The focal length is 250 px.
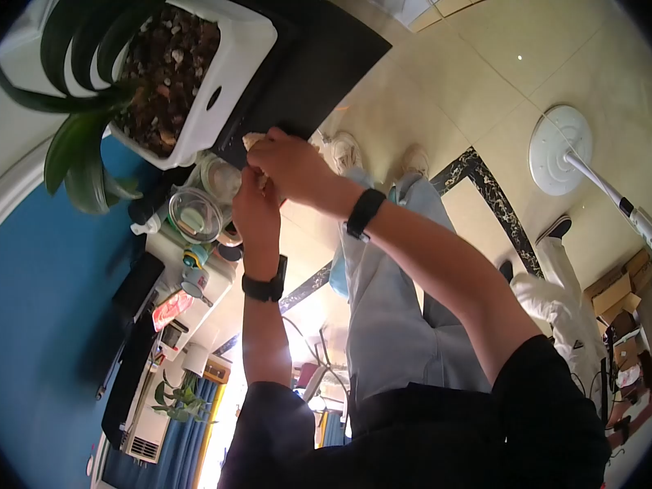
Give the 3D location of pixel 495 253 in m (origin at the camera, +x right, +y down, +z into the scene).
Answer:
(0.848, 0.042, 1.051)

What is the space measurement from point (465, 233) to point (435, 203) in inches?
15.00

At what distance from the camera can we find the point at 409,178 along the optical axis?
0.848 m

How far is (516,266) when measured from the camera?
1104 mm

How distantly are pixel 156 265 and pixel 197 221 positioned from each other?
1.421ft

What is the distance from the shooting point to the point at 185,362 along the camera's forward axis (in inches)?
103.95

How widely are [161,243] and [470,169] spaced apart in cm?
116.6

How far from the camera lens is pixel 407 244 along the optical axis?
0.257 m

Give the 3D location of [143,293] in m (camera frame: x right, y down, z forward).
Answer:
(-0.609, 0.162, 0.666)

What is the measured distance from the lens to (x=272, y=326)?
0.341 meters

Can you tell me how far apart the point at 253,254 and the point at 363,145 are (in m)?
0.732

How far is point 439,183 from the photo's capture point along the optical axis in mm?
929

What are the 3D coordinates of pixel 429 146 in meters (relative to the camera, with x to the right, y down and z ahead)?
(0.395, -0.374, 0.850)

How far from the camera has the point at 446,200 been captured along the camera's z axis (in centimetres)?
96.0

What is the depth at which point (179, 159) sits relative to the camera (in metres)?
0.217

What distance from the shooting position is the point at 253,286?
0.332 m
